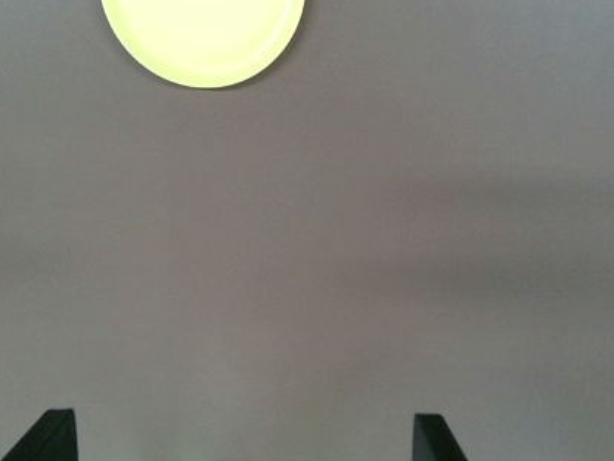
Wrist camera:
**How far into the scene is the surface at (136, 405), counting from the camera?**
66.2 cm.

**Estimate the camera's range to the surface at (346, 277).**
61.8 cm.

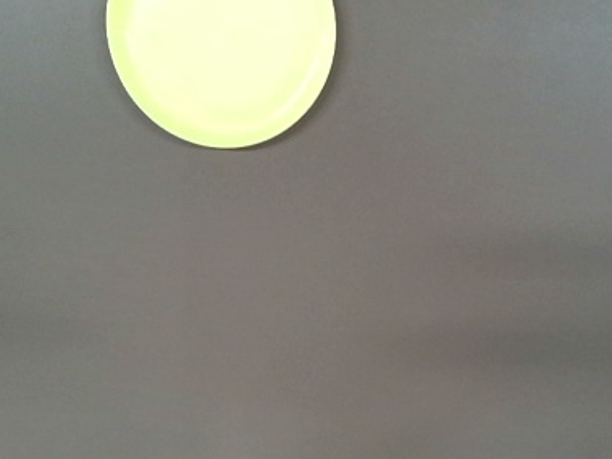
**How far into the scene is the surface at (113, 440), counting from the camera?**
62.6 cm.

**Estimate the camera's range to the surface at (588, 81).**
54.0 cm.

